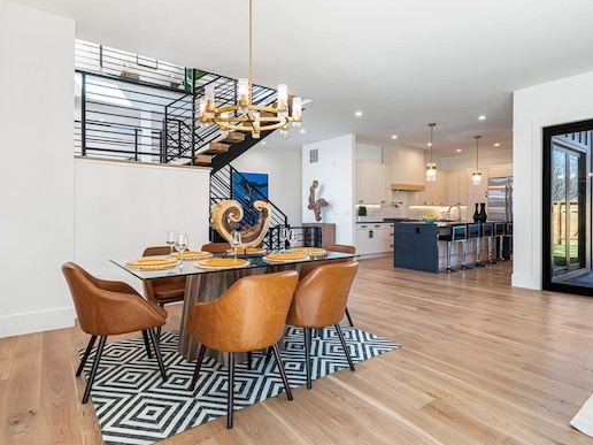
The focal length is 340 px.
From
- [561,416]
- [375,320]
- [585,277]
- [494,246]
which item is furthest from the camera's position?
[494,246]

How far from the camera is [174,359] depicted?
2636 mm

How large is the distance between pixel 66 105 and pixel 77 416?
112 inches

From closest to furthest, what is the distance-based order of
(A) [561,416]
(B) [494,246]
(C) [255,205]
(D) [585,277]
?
(A) [561,416]
(C) [255,205]
(D) [585,277]
(B) [494,246]

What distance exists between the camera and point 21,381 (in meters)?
2.23

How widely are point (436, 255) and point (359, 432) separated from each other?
5.17m

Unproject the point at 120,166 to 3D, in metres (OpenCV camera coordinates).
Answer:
(-2.03, -0.65, 3.85)

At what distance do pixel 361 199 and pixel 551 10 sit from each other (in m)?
5.61

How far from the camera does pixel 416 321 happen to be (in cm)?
359

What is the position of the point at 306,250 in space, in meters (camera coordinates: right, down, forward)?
(0.09, 0.25, 3.15)

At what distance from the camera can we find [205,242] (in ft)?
15.0

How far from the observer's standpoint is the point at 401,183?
31.2ft

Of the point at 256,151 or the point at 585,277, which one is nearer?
the point at 585,277

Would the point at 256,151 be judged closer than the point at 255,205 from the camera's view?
No

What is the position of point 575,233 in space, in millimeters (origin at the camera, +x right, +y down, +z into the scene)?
(4000, 162, 5054)

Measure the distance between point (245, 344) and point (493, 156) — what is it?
414 inches

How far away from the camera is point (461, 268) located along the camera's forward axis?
6.89 m

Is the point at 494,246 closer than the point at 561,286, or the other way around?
the point at 561,286

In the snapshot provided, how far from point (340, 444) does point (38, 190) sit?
131 inches

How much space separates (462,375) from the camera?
7.89 ft

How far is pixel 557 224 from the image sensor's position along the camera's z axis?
5.08 metres

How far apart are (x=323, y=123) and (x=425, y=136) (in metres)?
2.86

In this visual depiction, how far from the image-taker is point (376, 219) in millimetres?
9157
